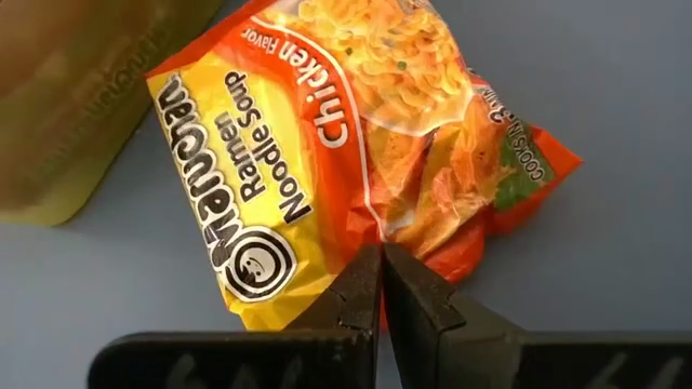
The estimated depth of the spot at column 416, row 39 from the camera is 0.114 m.
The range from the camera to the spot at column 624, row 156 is 0.114 m.
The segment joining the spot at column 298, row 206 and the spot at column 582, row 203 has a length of 0.091 m.
